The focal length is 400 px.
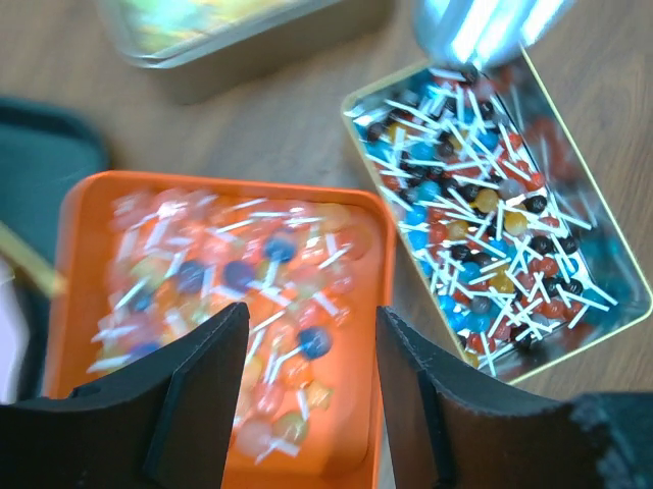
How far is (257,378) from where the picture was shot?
0.265 metres

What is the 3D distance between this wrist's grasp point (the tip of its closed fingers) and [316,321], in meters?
0.122

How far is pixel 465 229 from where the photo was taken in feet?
0.861

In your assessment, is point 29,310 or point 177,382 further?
point 29,310

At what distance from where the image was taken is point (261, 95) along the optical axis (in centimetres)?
28.3

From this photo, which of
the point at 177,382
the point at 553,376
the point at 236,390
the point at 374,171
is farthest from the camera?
the point at 553,376

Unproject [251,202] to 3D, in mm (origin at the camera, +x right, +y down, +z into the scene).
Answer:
(-55, -31, 269)

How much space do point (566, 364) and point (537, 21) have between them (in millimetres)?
220

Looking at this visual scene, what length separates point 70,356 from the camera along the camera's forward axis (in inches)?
8.96

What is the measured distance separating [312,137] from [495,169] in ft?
0.416

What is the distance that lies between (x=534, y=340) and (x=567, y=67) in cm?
19.8

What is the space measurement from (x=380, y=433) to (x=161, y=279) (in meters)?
0.173

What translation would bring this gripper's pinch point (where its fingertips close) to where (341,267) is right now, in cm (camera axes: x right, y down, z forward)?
(1.4, -1.1, 12.0)

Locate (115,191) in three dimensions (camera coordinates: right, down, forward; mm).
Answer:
(-132, -35, 241)

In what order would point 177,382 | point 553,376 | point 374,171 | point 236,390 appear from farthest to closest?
point 553,376
point 374,171
point 236,390
point 177,382

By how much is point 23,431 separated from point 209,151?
26.0cm

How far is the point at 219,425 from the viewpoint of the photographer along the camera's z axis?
10.9 centimetres

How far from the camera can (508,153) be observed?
0.265m

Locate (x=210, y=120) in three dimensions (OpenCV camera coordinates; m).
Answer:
(-0.087, -0.091, 0.282)

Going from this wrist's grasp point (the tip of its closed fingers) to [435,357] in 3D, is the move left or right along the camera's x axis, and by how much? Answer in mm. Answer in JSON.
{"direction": "right", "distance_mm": 32}

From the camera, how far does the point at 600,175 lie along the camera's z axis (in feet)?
0.922

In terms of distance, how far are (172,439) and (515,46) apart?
0.194 m

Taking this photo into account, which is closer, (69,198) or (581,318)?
(581,318)

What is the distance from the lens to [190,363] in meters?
0.088

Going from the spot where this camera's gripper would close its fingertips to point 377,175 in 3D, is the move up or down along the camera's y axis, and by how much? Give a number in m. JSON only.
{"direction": "up", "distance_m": 0.071}

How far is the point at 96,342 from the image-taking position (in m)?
0.252

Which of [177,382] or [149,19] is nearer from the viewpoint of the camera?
[177,382]
